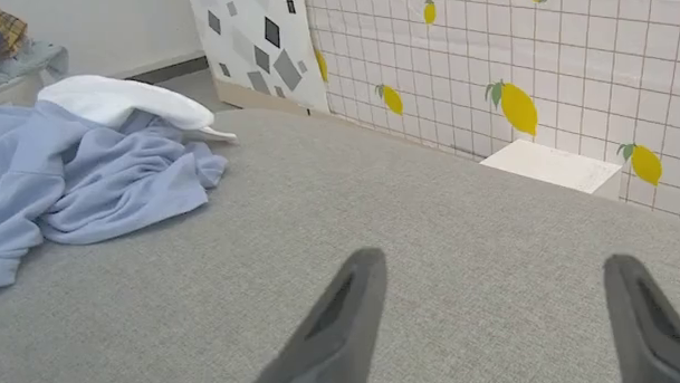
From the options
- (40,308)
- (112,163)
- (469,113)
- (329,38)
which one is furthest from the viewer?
(329,38)

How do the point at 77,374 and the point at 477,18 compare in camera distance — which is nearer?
the point at 77,374

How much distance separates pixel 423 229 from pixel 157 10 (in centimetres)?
192.1

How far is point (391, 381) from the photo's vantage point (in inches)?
10.55

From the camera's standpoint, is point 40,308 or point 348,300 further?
point 40,308

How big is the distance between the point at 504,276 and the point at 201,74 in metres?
1.97

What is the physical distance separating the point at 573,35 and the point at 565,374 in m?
0.74

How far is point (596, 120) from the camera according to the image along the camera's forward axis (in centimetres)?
87.7

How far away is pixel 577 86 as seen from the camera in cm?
87.9

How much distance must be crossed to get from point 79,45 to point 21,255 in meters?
1.71

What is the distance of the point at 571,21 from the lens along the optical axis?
84.2 centimetres

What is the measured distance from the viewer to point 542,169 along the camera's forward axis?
2.957 ft

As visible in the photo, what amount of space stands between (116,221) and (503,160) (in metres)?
0.68

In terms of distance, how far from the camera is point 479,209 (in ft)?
1.32

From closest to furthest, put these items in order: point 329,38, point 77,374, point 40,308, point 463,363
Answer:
1. point 463,363
2. point 77,374
3. point 40,308
4. point 329,38

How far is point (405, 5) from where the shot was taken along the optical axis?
43.51 inches

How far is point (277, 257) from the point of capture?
38.3 centimetres

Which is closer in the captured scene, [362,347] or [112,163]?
[362,347]

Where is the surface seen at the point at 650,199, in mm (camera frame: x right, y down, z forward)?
(517, 11, 838)

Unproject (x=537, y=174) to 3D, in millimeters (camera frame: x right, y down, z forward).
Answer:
(332, -30, 887)

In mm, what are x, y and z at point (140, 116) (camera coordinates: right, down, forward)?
(-157, -60, 505)

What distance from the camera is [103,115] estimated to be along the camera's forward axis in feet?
1.61

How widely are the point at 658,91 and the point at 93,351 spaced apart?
793mm
